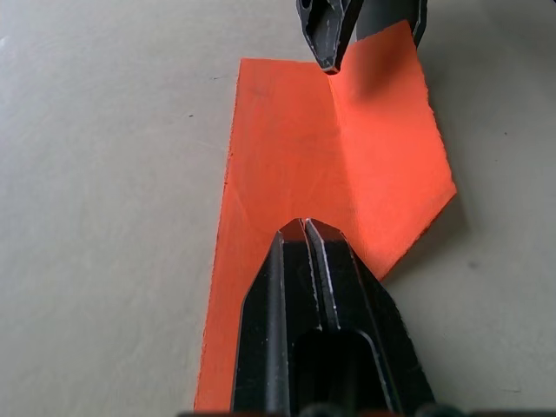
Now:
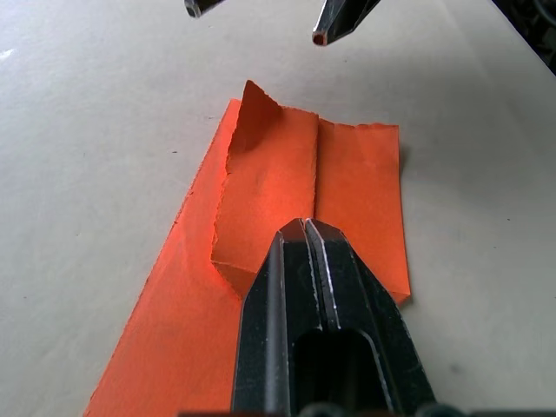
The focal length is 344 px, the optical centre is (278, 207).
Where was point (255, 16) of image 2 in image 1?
out of view
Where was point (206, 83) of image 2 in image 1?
[203, 45]
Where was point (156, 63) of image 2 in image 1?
[150, 32]
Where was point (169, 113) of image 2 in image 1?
[176, 79]
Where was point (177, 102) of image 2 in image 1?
[181, 68]
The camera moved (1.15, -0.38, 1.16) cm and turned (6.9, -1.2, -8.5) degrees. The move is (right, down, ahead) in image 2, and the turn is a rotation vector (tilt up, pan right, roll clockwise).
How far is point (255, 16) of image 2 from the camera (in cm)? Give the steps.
Match in image 1: out of view, so can't triangulate
Depth by eye ≈ 19.5 cm
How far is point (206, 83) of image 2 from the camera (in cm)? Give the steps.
Match in image 1: (203, 45)
Lens distortion: small
Without the rotation = (203, 45) rotated by (-6.9, 1.2, 8.5) degrees = (234, 85)
Parallax in x = 234 - 206 = 28 px
Pixels from centre = 234 - 278 = -44 px
Depth = (focal length × move right - pixels from centre × move ahead) / parallax = (344 × 1.15 - (-44) × 1.16) / 28 = (395.6 - (-51.04)) / 28 = 446.64 / 28 = 16.0 cm
